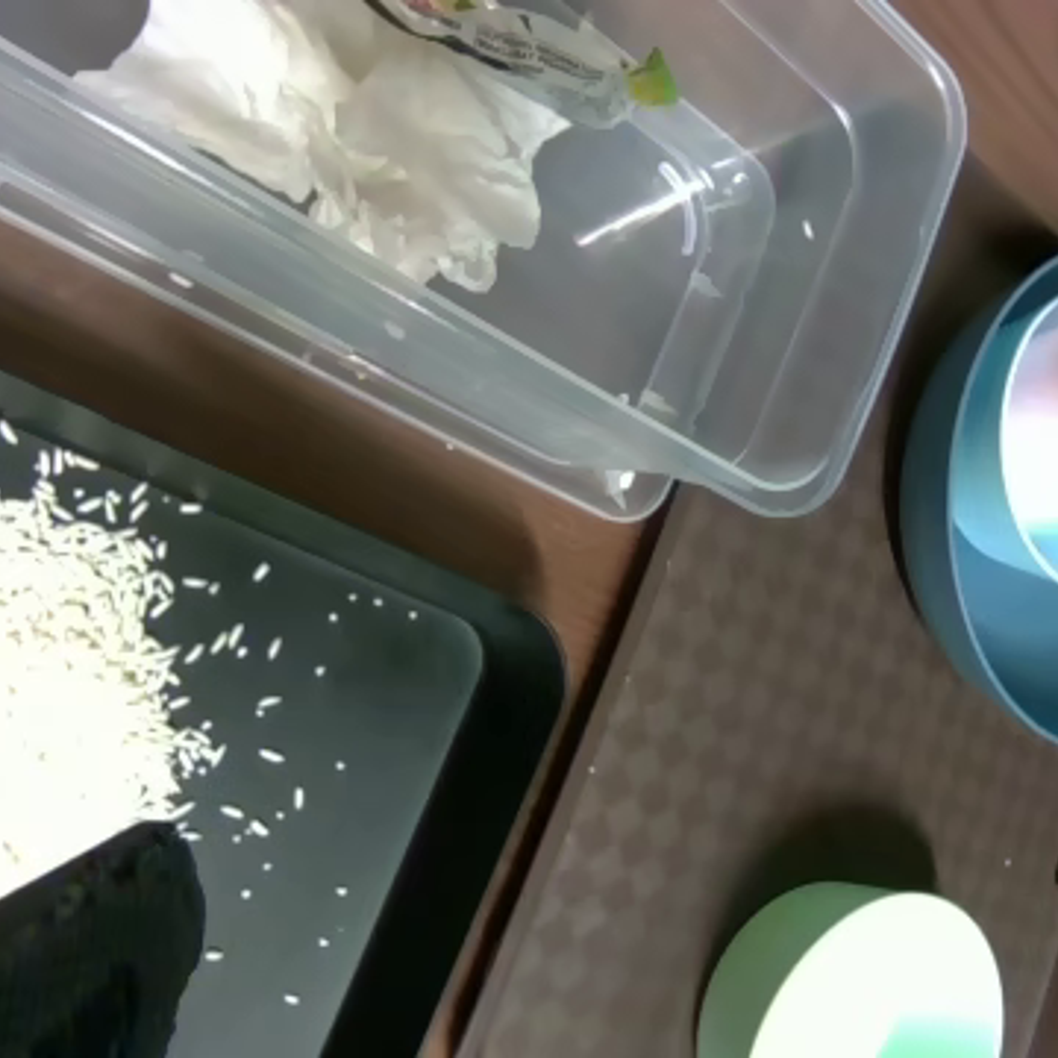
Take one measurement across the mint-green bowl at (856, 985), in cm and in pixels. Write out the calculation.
True size ≈ 10.6 cm
Edge pixels: (712, 969), (997, 969)
Size in the image = 997 − 712 = 285 px
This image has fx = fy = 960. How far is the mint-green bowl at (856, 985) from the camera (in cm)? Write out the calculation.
Distance from the camera = focal length × true size ÷ size in the image = 960 × 10.6 ÷ 285 = 35.7 cm
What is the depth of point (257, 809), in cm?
26.9
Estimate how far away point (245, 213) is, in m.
0.185
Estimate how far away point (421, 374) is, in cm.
27.5
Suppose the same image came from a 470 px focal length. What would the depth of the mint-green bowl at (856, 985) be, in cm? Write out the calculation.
Distance from the camera = focal length × true size ÷ size in the image = 470 × 10.6 ÷ 285 = 17.5 cm
